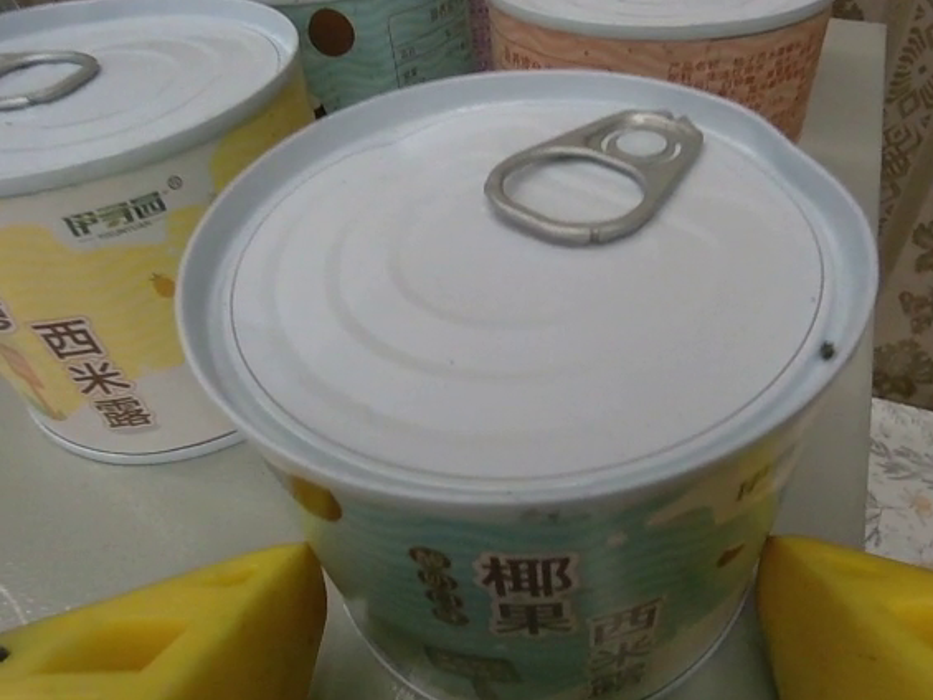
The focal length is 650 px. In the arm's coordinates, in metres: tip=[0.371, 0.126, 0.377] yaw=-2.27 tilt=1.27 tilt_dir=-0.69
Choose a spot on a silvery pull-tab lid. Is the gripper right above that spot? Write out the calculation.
Silvery pull-tab lid: pixel (651, 146)
Going straight down, the gripper lands at: (541, 572)
Error right in the image ≈ 0.017 m
Error up in the image ≈ 0.035 m
Image right, in the arm's axes = (cos(yaw), sin(yaw)) = (cos(-2.27), sin(-2.27)) = (-0.644, -0.765)
Image up, in the arm's axes = (-sin(yaw), cos(yaw)) = (0.765, -0.644)
Move = error right × image right + error up × image up = 0.017 × (-0.644, -0.765) + 0.035 × (0.765, -0.644) = (0.016, -0.036) m
Target = tip + move = (0.371, 0.126) + (0.016, -0.036) = (0.387, 0.090) m
Length of the move = √(0.016² + (-0.036)²) = 0.039 m
Lined up (within 0.02 m)? 0.039 ≥ 0.02, so no
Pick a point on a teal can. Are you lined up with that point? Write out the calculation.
Teal can: pixel (375, 4)
Going straight down, the gripper lands at: (541, 572)
Error right in the image ≈ -0.031 m
Error up in the image ≈ 0.104 m
Image right, in the arm's axes = (cos(yaw), sin(yaw)) = (cos(-2.27), sin(-2.27)) = (-0.644, -0.765)
Image up, in the arm's axes = (-sin(yaw), cos(yaw)) = (0.765, -0.644)
Move = error right × image right + error up × image up = -0.031 × (-0.644, -0.765) + 0.104 × (0.765, -0.644) = (0.100, -0.043) m
Target = tip + move = (0.371, 0.126) + (0.100, -0.043) = (0.471, 0.083) m
Length of the move = √(0.100² + (-0.043)²) = 0.109 m
Lined up (within 0.02 m)? 0.109 ≥ 0.02, so no
